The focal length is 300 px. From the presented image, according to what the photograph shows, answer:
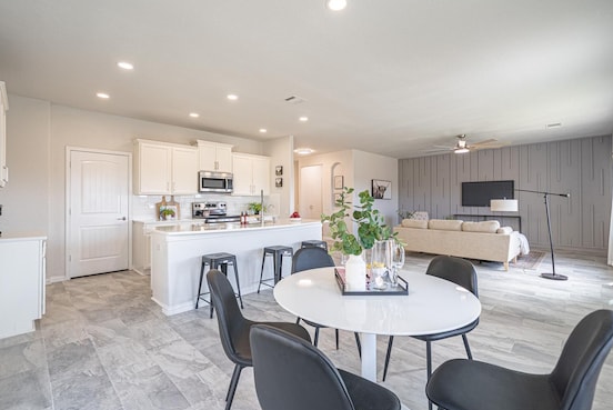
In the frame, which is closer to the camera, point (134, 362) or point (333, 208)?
point (134, 362)

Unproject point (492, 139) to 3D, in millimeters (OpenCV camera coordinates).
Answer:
(4405, -1569, 7159)

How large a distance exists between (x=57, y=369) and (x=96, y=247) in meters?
3.05

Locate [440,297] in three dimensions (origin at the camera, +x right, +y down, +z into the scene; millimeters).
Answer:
(705, 483, 1625)

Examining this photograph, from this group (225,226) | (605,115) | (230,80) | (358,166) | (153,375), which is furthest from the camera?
(358,166)

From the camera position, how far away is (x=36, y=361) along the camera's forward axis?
7.77 feet

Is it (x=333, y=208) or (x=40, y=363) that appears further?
(x=333, y=208)

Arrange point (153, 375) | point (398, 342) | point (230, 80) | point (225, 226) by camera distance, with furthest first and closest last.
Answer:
point (225, 226) > point (230, 80) > point (398, 342) > point (153, 375)

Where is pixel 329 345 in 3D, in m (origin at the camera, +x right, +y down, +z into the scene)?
(0.20, 1.21, 2.68)

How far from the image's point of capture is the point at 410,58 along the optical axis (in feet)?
9.81

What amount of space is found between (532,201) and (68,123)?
1027 centimetres

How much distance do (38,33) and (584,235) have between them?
1036 cm

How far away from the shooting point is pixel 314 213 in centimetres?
928

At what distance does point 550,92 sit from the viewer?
4.01 metres

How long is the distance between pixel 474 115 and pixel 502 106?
49 cm

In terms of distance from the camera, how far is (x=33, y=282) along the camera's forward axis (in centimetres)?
288

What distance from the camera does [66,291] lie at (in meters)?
4.05

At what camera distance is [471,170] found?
350 inches

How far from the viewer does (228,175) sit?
6161 mm

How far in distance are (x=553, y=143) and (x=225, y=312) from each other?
361 inches

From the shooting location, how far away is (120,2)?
6.92ft

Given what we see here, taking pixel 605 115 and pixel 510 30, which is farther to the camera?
pixel 605 115

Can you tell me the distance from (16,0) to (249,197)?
5.08m
